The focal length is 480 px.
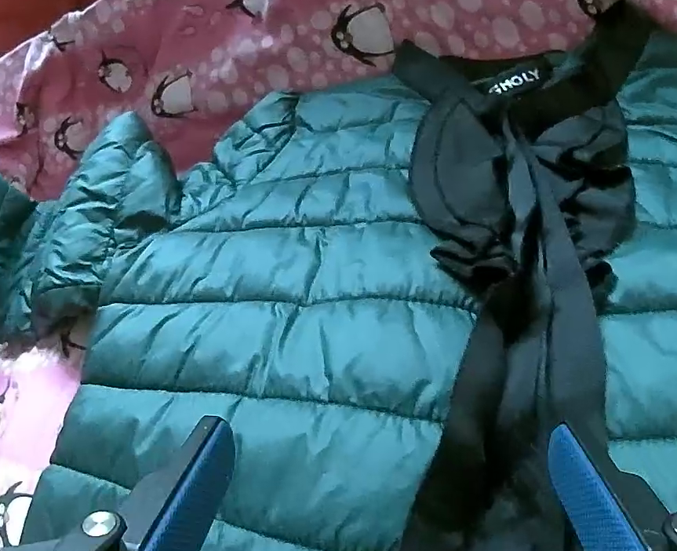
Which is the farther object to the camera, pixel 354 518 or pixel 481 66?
pixel 481 66

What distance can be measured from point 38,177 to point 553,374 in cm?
55.5

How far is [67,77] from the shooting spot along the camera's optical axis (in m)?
0.458

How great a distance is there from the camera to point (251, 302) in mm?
216

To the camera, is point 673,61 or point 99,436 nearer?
point 99,436

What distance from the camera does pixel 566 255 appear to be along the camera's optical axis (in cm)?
16.3

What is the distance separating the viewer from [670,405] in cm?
11.5

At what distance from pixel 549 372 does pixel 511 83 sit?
8.47 inches

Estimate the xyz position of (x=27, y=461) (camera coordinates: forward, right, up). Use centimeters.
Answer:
(24.1, -19.7, -11.2)

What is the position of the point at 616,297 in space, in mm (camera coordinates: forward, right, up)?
(149, 97, -7)

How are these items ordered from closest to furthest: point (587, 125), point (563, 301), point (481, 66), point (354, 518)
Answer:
point (354, 518) < point (563, 301) < point (587, 125) < point (481, 66)

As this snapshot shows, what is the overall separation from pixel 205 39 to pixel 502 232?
34.1 centimetres

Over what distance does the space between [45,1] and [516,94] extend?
55.9cm

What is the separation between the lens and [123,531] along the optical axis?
0.231 ft

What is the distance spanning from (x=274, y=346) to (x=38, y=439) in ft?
0.622

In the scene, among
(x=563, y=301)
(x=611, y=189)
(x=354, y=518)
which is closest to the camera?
(x=354, y=518)

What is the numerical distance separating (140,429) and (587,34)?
360 mm

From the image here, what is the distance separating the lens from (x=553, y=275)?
0.163 metres

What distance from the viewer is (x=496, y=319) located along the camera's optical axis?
157mm

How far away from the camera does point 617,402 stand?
0.124 m

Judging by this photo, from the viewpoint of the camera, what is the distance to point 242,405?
0.177m

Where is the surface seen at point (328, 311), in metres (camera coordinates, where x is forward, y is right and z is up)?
(0.194, -0.004, -0.014)

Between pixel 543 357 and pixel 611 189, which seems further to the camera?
pixel 611 189
